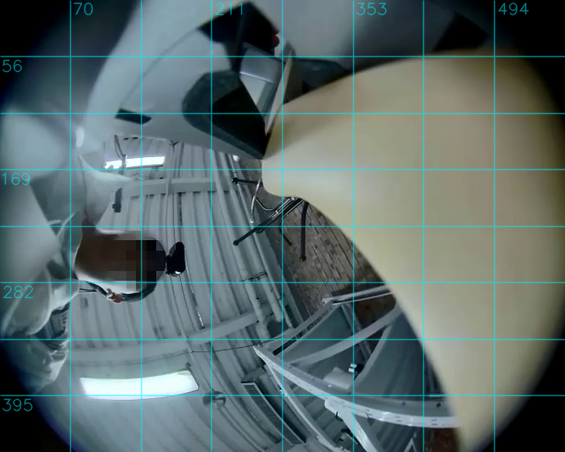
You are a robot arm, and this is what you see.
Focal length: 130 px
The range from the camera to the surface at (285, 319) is 1.17 meters.
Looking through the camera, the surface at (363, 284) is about 0.73 meters away.
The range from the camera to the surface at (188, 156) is 2.14 meters.
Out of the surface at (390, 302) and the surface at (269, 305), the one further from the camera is the surface at (269, 305).
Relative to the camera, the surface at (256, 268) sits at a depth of 1.33 meters.
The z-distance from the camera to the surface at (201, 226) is 1.66 meters.
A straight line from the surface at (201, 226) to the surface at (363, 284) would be 1.89 meters long.
